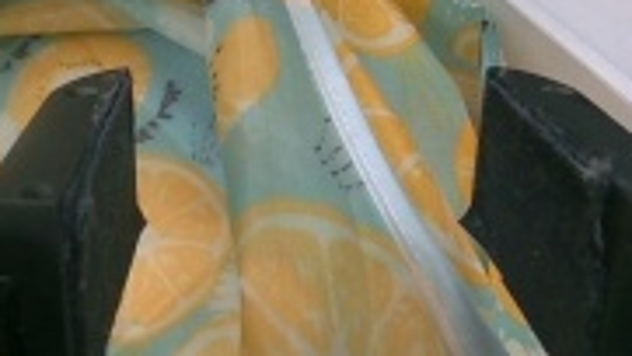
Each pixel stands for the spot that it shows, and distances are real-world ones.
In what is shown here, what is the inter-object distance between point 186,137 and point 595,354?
16.1 cm

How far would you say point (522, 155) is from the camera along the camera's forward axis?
8.7 cm

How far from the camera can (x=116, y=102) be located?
0.309 feet

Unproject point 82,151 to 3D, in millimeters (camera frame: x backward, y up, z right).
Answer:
(-81, 3, -25)

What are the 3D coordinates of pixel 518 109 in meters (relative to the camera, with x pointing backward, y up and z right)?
(-0.088, 0.008, 0.023)

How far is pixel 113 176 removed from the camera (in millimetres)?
89

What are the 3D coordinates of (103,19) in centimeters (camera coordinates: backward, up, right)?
(-23.3, 5.0, -6.8)

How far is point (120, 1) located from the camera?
0.716ft

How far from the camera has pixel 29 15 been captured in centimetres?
23.4

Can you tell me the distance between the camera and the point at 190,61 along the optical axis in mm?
233

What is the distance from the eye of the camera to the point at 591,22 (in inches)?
8.61

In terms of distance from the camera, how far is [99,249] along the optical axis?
0.08 metres

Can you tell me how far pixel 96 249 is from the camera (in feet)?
0.26

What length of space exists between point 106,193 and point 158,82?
154 mm
